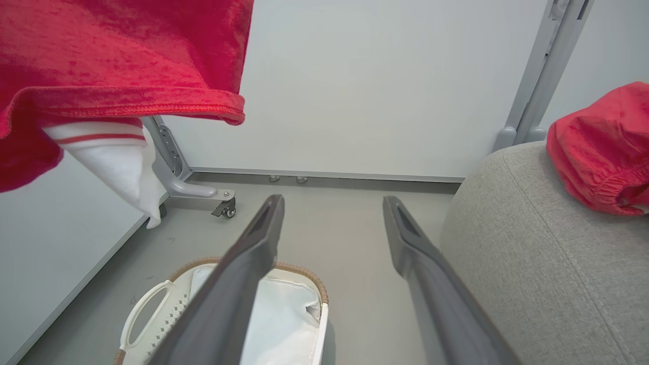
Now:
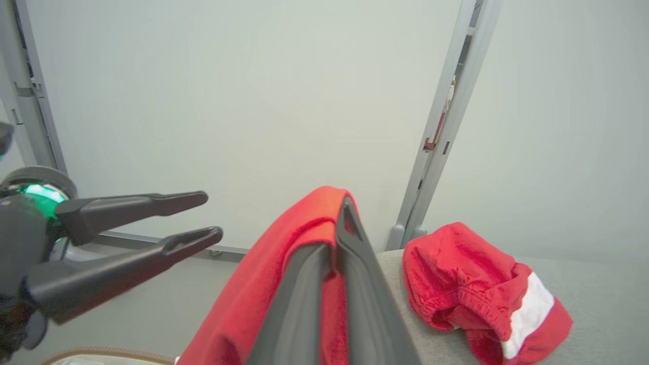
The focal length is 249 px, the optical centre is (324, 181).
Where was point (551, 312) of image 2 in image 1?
out of view
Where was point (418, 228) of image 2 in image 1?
[533, 129]
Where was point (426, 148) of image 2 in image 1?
[552, 15]
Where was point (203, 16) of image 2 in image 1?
out of view
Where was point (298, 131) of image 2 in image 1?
[378, 22]
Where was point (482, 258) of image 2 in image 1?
out of view
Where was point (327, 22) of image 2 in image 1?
out of view
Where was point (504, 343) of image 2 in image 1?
out of view
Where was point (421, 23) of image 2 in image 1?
out of view
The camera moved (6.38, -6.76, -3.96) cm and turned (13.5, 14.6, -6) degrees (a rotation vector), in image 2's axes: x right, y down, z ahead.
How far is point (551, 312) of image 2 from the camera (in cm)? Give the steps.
Same point in image 1: out of view, so can't triangulate
Depth by eye: about 26.3 cm
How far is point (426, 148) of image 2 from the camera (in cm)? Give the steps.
Same point in image 1: (552, 15)
Lens distortion: too large to triangulate
Depth by eye: about 64.4 cm
